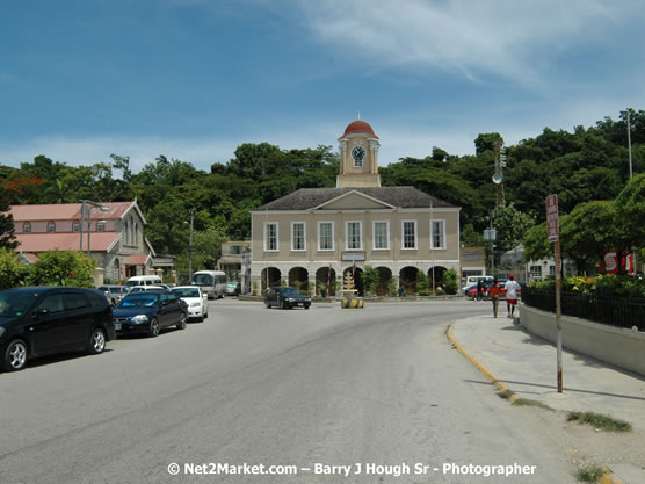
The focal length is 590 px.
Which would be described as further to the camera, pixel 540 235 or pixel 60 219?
pixel 60 219

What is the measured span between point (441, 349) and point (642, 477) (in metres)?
10.6

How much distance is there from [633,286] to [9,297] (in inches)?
529

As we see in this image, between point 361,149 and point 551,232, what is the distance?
153ft

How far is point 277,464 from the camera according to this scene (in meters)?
5.84

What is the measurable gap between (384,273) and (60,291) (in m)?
38.5

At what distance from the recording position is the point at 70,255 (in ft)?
95.9

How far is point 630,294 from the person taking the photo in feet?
38.6

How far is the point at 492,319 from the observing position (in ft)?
80.6

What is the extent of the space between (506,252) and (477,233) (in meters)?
6.87

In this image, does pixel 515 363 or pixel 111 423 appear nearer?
pixel 111 423

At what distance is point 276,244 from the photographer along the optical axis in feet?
169

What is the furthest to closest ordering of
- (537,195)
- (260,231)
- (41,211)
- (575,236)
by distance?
(537,195)
(41,211)
(260,231)
(575,236)

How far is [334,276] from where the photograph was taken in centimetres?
5049

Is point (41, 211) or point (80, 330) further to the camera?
point (41, 211)

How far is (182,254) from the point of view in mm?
71565

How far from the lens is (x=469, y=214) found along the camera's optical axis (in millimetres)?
74995

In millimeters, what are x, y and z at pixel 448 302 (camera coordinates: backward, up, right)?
(-41479, -4267, 8910)

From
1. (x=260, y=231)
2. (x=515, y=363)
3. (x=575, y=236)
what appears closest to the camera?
(x=515, y=363)

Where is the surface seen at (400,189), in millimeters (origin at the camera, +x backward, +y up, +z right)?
(-52779, 4691, 7043)

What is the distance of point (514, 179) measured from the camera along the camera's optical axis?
252 ft

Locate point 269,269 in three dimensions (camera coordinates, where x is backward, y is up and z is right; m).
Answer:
(-52.79, -2.49, -4.71)

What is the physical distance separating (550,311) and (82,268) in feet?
74.2
